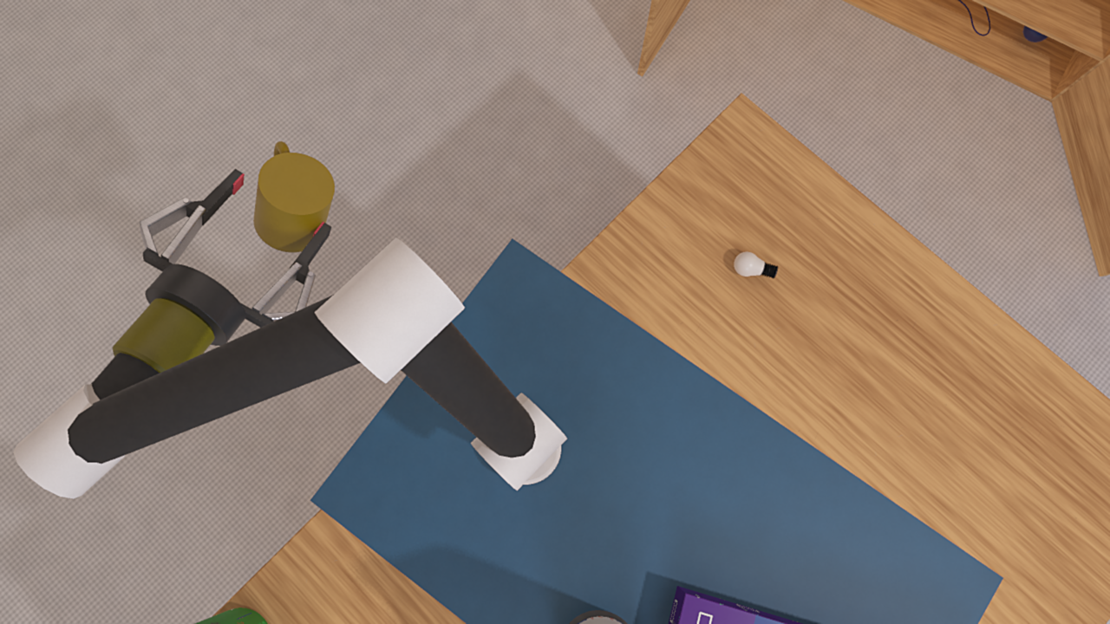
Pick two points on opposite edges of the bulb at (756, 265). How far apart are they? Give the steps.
Actual span ≈ 5.1 cm
Edges: (735, 263), (777, 267)
Span in pixels = √((777 - 735)² + (267 - 263)²) = 42 px
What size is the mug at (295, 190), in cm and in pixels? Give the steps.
Actual span ≈ 9.8 cm
Edges: (267, 244), (312, 158)
Span in pixels = √((312 - 267)² + (244 - 158)²) = 97 px
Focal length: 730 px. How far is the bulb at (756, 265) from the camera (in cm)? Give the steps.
Distance = focal length × actual span / span in pixels = 730 × 5.1 / 42 = 88.6 cm
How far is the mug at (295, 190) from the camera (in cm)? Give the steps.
Distance = focal length × actual span / span in pixels = 730 × 9.8 / 97 = 73.8 cm
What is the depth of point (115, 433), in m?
0.529
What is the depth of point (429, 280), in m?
0.424
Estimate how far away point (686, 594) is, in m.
0.746
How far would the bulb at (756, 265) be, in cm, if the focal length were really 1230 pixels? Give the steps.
Distance = focal length × actual span / span in pixels = 1230 × 5.1 / 42 = 149.4 cm
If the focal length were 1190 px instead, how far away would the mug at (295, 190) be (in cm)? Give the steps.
Distance = focal length × actual span / span in pixels = 1190 × 9.8 / 97 = 120.2 cm
